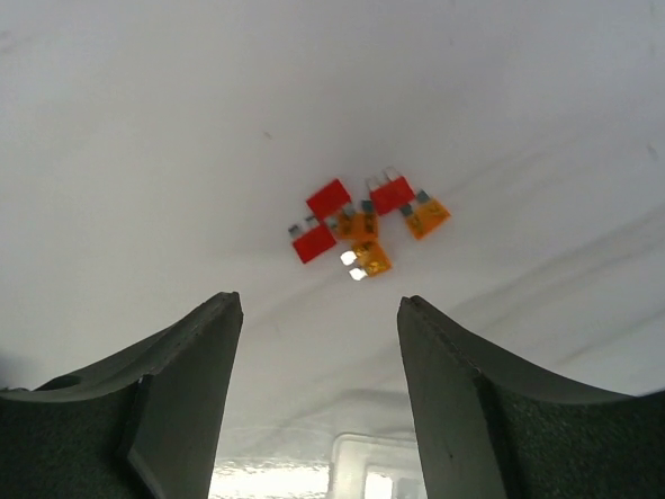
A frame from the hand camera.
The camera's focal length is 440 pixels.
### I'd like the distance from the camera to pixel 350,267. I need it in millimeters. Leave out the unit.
212

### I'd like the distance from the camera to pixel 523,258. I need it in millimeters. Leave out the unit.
208

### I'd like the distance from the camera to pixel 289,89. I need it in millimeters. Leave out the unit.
212

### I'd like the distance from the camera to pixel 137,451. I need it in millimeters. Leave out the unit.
68

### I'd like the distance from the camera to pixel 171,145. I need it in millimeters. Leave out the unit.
215

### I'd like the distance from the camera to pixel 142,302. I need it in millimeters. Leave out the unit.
218

